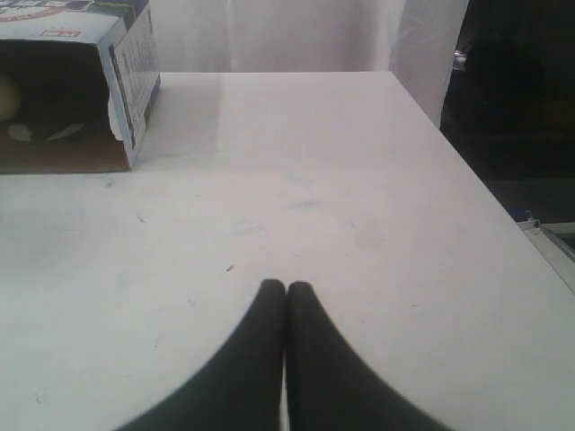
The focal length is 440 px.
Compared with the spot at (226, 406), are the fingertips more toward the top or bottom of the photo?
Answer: Top
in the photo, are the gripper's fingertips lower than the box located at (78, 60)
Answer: Yes
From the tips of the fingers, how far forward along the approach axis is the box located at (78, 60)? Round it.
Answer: 32 cm
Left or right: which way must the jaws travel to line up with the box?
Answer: Left
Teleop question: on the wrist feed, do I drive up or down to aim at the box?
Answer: Up
